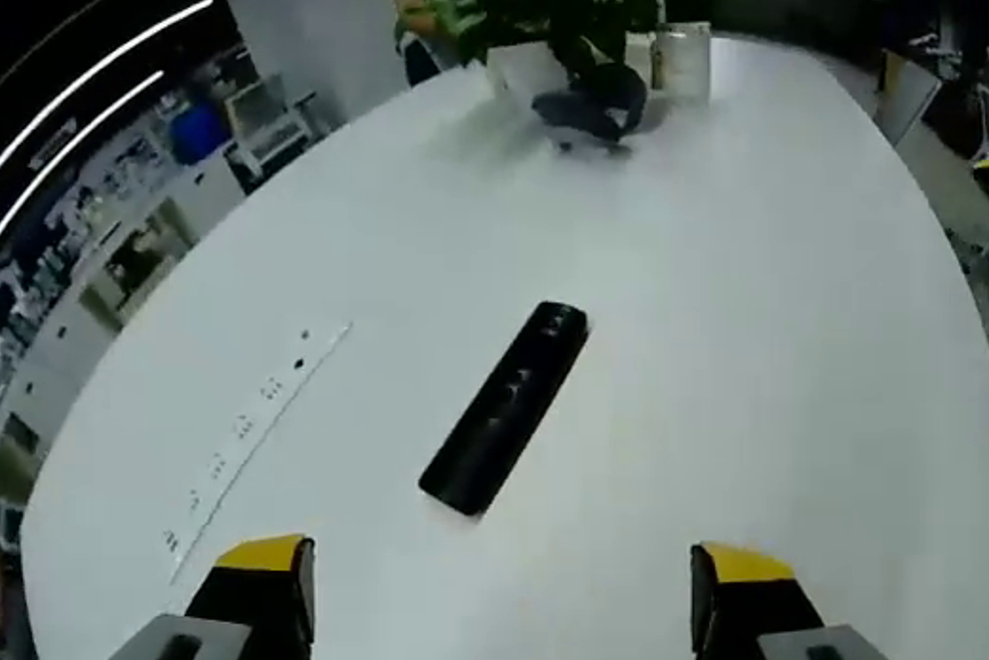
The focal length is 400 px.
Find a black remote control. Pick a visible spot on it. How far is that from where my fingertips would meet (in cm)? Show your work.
Where the fingertips would meet: pixel (498, 496), depth ~ 12.4 cm
Black remote control: pixel (506, 407), depth ~ 23.7 cm
Forward = object depth - fingertip depth = 23.7 - 12.4 = 11.3 cm
Right of the fingertips ~ 0.3 cm
Down from the fingertips ~ -1.1 cm
Straight-line distance = sqrt(forward**2 + right**2 + down**2) = sqrt(11.3**2 + 0.3**2 + (-1.1)**2) = 11.4 cm
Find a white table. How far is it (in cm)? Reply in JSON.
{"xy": [773, 331], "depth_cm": 23.9}
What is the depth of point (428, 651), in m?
0.164
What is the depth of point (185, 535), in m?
0.226
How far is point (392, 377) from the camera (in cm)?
28.7
